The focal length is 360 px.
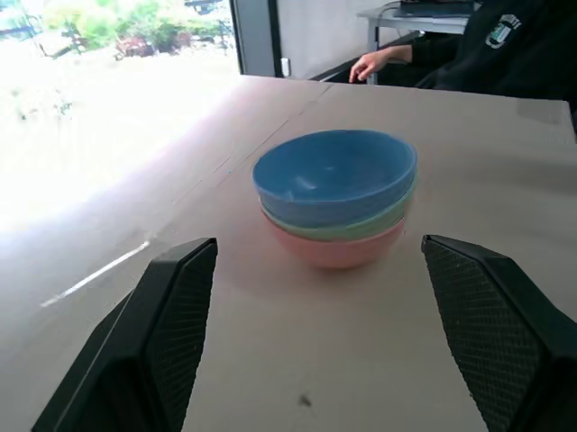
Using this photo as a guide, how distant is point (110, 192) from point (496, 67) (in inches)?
32.75

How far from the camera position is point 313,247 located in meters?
0.274

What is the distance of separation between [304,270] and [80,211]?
273 millimetres

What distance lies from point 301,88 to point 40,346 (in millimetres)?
583

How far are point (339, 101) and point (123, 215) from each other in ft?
1.318

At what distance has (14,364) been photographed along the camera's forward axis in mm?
251

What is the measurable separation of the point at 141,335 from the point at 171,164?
1.450ft

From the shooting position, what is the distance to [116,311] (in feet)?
0.215

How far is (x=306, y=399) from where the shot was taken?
0.217 metres

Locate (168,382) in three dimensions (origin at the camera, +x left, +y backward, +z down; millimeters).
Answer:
(22, -66, 31)

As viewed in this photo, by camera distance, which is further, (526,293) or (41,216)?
(41,216)

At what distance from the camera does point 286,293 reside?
0.278 meters

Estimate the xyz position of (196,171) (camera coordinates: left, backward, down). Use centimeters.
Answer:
(11.7, -45.3, -6.0)

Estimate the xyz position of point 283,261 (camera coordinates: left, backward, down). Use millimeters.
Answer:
(4, -306, 37)

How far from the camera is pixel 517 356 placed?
64 mm

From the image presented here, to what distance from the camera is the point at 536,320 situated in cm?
6.2

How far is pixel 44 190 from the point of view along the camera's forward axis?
44.5 centimetres

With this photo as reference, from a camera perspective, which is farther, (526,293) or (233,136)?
(233,136)

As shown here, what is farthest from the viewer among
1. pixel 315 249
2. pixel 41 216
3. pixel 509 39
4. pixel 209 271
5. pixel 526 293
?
pixel 509 39

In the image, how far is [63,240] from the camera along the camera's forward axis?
1.180ft

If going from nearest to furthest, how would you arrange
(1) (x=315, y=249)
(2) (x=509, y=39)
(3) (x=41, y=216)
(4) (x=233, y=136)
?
(1) (x=315, y=249), (3) (x=41, y=216), (4) (x=233, y=136), (2) (x=509, y=39)

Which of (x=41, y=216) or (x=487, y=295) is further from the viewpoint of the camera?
(x=41, y=216)

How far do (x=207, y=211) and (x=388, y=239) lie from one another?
19.6 cm
